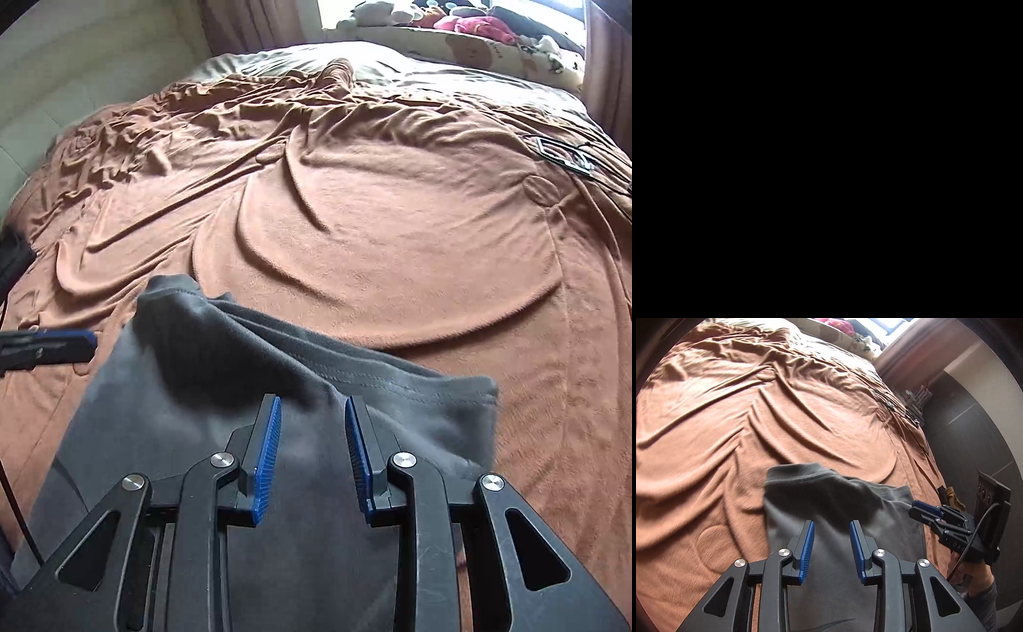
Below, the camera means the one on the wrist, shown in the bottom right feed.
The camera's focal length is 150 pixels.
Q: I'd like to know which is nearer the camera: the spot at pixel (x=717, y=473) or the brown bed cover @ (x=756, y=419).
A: The spot at pixel (x=717, y=473)
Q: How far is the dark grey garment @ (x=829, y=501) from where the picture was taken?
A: 6.6 in
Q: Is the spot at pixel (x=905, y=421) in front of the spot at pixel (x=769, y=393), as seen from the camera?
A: No
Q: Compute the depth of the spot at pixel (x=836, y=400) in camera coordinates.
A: 14.4 in
